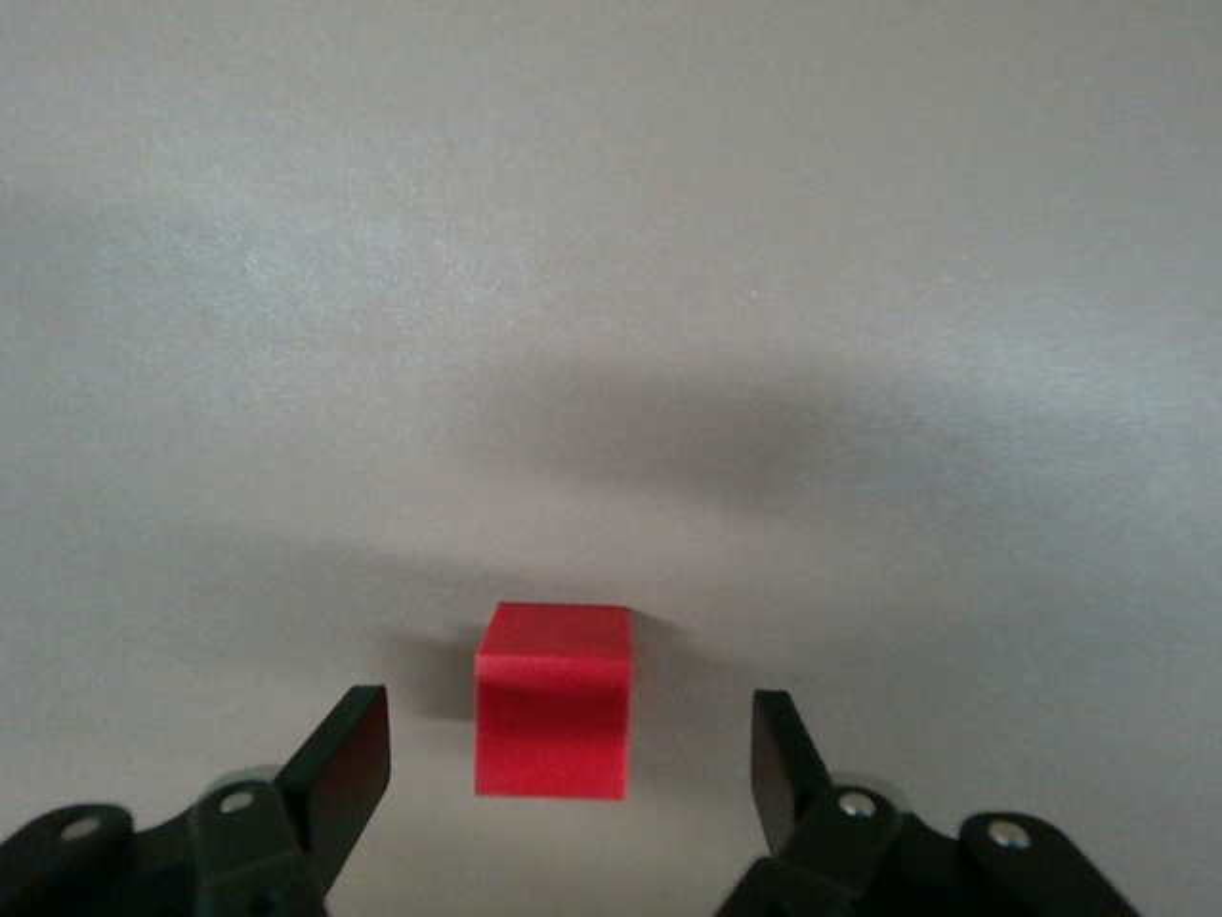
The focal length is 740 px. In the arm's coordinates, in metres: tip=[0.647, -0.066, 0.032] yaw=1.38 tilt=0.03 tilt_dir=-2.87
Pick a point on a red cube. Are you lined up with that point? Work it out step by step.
Red cube: at (554, 700)
Going straight down, the gripper lands at: (570, 746)
Gap right in the picture ≈ -0.002 m
Gap up in the picture ≈ 0.015 m
Picture right, in the arm's axes = (cos(yaw), sin(yaw)) = (cos(1.38), sin(1.38)) = (0.190, 0.982)
Picture up, in the arm's axes = (-sin(yaw), cos(yaw)) = (-0.982, 0.190)
Move = gap right × picture right + gap up × picture up = -0.002 × (0.190, 0.982) + 0.015 × (-0.982, 0.190) = (-0.015, 0.001) m
Target = tip + move = (0.647, -0.066) + (-0.015, 0.001) = (0.632, -0.065) m
Distance to move = √((-0.015)² + 0.001²) = 0.015 m
Lined up (within 0.02 m)? 0.015 < 0.02, so yes
